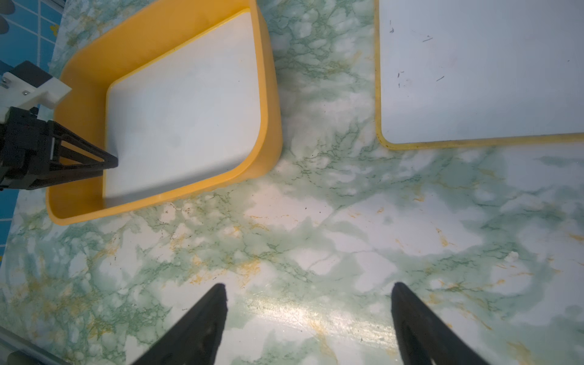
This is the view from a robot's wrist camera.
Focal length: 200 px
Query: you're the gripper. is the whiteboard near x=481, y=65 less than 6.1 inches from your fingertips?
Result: No.
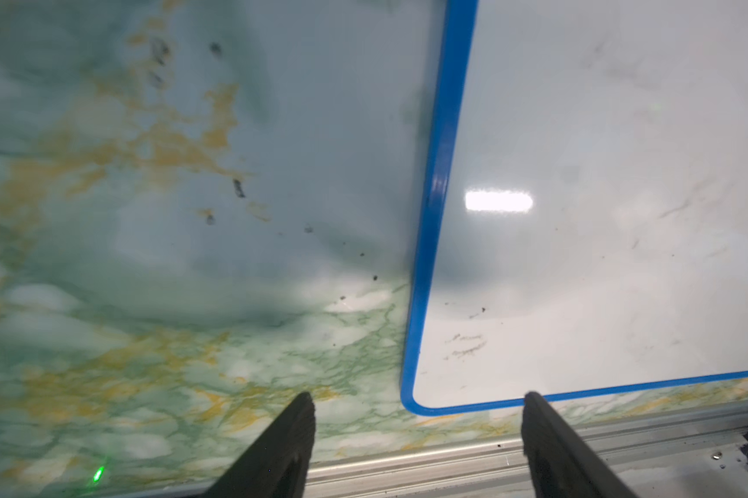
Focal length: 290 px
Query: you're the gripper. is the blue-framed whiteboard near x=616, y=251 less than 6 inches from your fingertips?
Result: Yes.
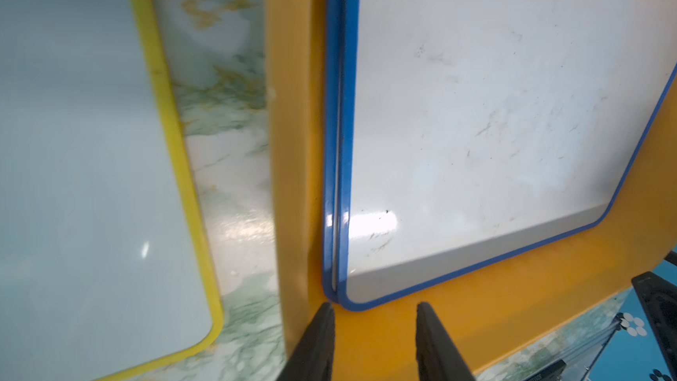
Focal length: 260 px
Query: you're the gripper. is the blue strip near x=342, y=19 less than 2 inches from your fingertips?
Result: No.
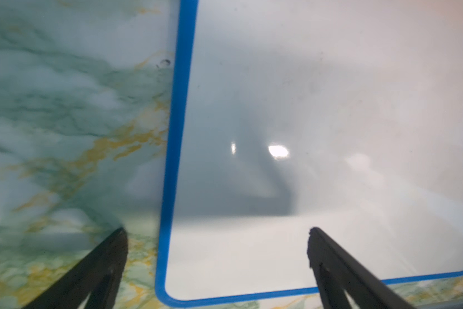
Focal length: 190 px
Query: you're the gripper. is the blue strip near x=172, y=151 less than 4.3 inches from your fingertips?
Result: Yes.
